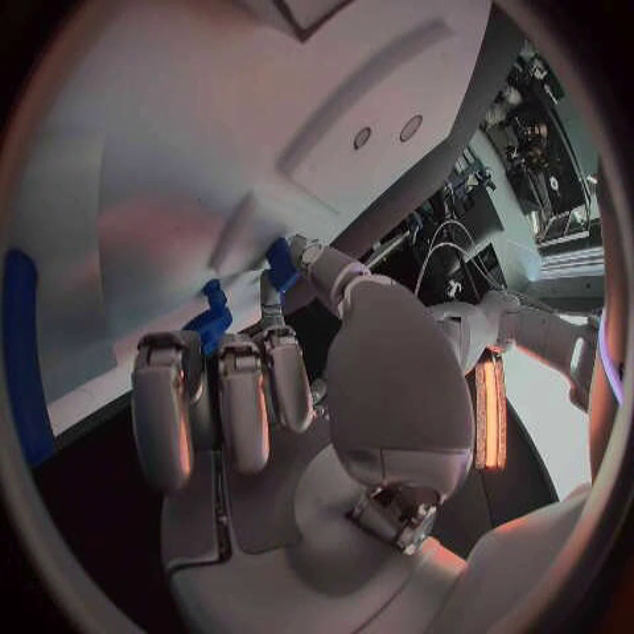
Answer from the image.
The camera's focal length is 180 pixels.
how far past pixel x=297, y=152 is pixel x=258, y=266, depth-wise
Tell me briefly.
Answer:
Something like 69 mm.
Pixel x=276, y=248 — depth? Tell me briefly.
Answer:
The depth is 124 mm.
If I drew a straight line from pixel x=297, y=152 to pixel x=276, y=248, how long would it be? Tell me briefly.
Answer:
About 60 mm, straight-line.
